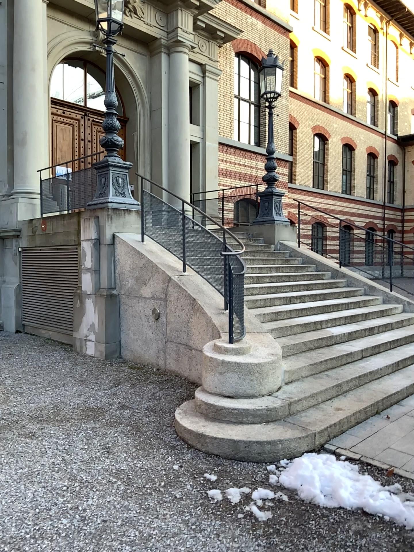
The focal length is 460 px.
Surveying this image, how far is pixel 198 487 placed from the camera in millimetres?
3170

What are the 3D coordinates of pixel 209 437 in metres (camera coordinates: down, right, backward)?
(1.36, 0.02, -3.70)

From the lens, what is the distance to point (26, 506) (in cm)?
288

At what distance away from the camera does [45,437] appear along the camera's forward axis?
12.6 feet

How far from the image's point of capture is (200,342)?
15.7 ft

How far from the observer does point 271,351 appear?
449 centimetres

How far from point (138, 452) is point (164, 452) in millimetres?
206

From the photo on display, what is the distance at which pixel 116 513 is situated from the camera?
2.83 m

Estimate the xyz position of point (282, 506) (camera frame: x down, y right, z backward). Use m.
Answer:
(1.54, 0.50, -2.97)

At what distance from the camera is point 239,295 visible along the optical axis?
475 cm

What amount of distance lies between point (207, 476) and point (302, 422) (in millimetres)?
1084

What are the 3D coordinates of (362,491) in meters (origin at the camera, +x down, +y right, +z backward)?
(1.53, 1.08, -3.14)

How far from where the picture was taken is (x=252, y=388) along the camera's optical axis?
13.9 feet

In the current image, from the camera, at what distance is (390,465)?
11.5 feet
